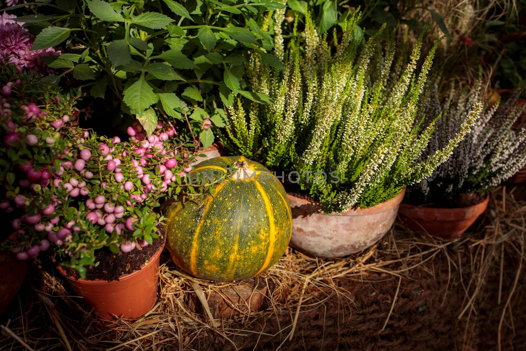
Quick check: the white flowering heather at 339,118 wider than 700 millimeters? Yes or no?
no
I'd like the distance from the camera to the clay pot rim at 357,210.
730 millimeters
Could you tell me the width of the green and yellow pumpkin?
192 millimeters
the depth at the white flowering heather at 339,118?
721 millimeters
